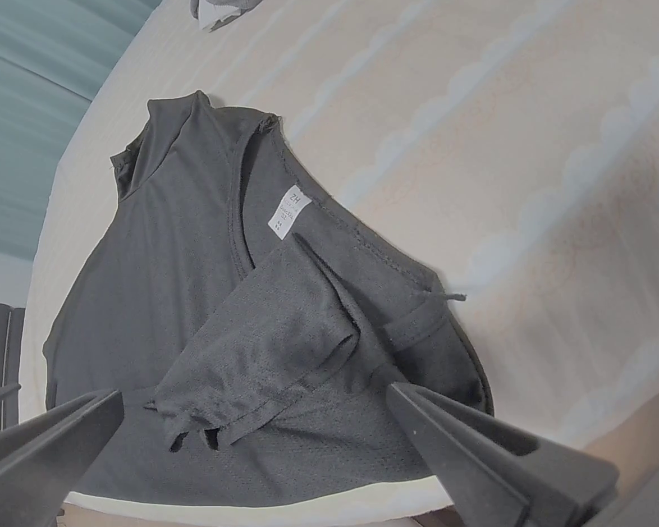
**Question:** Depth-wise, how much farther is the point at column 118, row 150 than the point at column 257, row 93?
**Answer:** 18.5 centimeters

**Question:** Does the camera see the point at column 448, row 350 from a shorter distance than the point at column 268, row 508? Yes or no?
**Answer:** yes

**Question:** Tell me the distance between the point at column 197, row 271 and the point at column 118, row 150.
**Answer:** 41.1 centimeters

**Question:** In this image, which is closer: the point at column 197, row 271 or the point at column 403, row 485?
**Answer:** the point at column 403, row 485

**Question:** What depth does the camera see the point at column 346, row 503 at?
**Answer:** 12.8 centimeters

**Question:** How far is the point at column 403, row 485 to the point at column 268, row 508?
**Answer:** 8.6 centimeters

